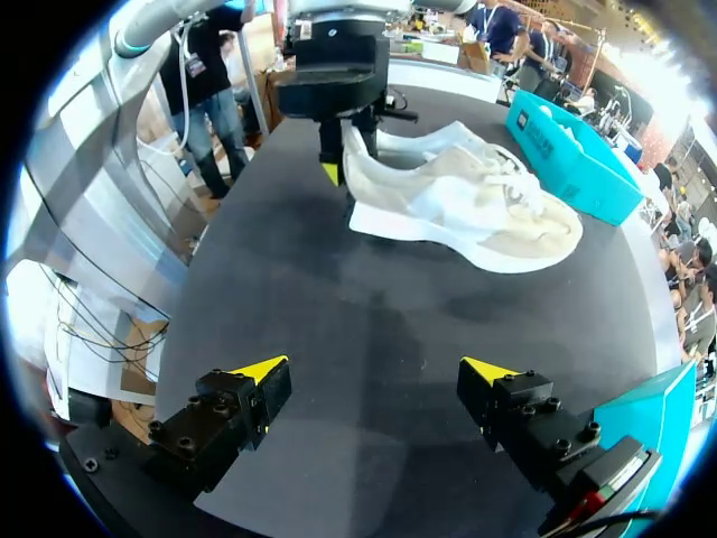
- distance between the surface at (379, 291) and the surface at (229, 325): 7.8 inches.
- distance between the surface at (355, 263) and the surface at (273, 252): 4.6 inches.
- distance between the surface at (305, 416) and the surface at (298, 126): 23.6 inches.
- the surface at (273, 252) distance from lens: 12.0 inches.
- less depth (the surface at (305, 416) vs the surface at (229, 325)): The surface at (305, 416).
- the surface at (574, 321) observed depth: 10.3 inches.
